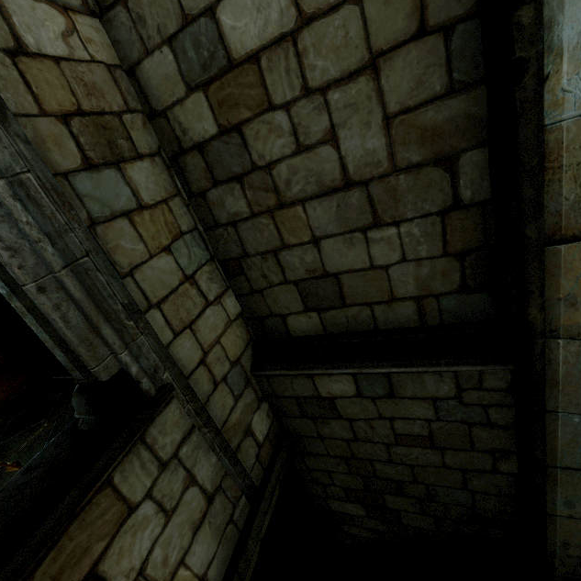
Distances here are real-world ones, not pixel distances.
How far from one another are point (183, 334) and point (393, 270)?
6.45 ft

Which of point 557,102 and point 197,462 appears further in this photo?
point 197,462

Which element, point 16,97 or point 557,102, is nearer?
point 557,102

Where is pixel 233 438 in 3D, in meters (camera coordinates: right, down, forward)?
(-0.59, 1.53, 3.04)

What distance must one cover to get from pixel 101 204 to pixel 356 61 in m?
2.03

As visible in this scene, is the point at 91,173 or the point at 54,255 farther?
the point at 91,173

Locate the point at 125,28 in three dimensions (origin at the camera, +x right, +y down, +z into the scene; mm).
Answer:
(-1304, -2065, 2313)

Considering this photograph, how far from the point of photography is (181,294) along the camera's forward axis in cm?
269

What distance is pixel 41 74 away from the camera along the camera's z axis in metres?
1.90

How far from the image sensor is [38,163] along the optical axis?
69.3 inches

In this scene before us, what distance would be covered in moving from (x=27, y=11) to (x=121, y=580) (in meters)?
3.72

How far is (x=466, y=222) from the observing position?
2238mm

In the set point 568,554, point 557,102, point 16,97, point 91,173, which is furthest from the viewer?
point 568,554

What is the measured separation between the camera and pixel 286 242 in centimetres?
282

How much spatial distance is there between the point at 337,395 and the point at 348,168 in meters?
2.25

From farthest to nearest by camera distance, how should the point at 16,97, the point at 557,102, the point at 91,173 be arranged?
the point at 91,173 > the point at 16,97 > the point at 557,102

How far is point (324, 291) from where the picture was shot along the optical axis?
116 inches

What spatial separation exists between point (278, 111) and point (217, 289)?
1.76 metres

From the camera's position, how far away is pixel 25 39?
1.85 metres

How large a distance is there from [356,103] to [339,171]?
1.53ft

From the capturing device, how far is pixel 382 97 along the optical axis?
2.01m

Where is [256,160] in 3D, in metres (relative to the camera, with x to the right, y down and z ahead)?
(-0.29, -1.12, 2.51)

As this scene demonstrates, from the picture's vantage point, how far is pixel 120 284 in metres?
2.12
